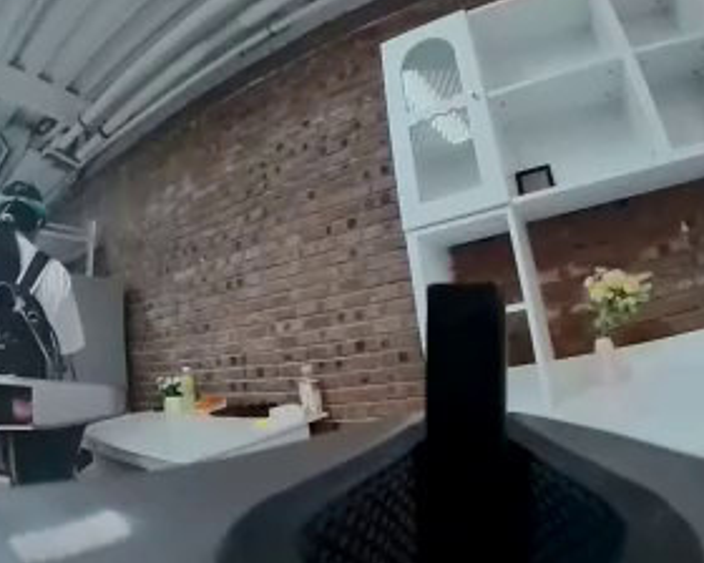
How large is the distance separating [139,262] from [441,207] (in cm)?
213.3

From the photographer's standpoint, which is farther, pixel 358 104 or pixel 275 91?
pixel 275 91

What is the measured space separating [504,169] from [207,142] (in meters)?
1.794

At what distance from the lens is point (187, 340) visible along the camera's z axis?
79.85 inches

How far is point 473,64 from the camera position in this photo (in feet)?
2.952

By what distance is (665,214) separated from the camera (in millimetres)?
849

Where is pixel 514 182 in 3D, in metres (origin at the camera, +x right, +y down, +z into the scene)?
(0.457, -0.282, 0.988)

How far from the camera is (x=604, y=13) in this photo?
2.304 ft

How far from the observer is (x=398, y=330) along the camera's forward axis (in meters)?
1.347

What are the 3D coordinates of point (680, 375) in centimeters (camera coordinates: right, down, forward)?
(74.5, 26.0, 67.5)

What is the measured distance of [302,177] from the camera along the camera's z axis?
5.422 ft

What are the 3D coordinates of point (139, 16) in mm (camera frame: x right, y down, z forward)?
(-1380, -1484, 1929)

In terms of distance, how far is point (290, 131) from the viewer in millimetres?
1725

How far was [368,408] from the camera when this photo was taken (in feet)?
4.594

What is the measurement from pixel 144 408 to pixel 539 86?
2.584 metres

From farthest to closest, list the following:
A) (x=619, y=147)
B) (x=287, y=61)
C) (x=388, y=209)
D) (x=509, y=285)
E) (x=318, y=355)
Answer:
1. (x=287, y=61)
2. (x=318, y=355)
3. (x=388, y=209)
4. (x=509, y=285)
5. (x=619, y=147)

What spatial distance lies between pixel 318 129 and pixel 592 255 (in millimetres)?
1252

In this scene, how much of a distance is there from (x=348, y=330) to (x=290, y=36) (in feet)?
5.048

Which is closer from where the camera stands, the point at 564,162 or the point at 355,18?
the point at 564,162

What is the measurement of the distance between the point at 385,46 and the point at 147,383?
2206 mm

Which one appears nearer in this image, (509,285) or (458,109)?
(458,109)

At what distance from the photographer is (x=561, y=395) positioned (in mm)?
844

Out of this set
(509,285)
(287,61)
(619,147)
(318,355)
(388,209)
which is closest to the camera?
(619,147)
